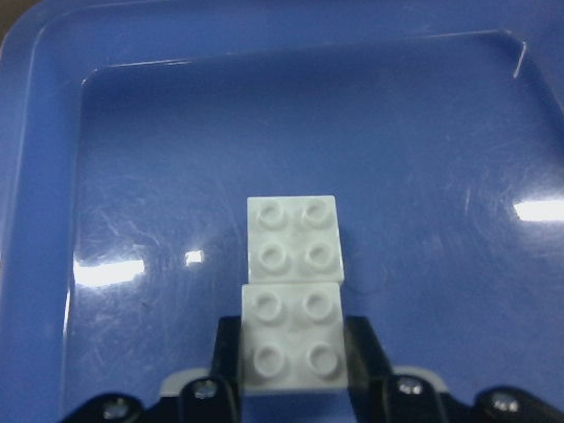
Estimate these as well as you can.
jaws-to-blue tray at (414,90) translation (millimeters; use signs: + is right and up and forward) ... (62, 88, 78)
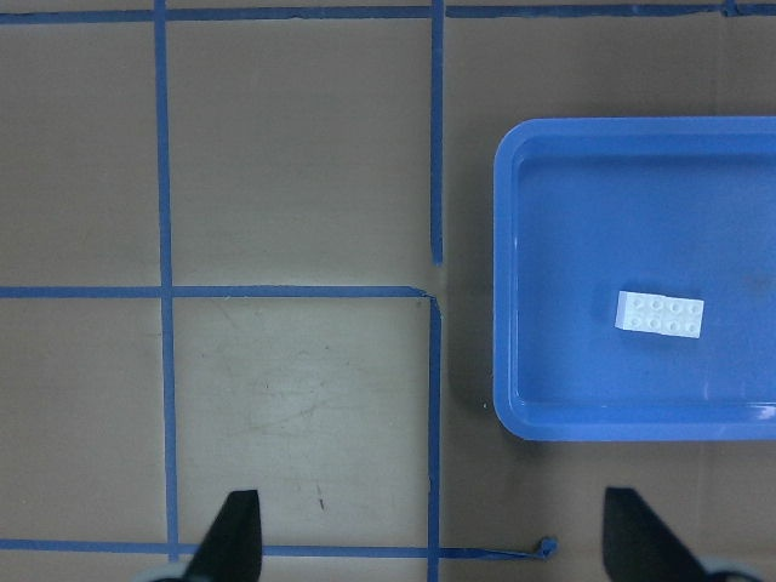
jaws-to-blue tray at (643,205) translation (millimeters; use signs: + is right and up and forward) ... (203, 96, 341)
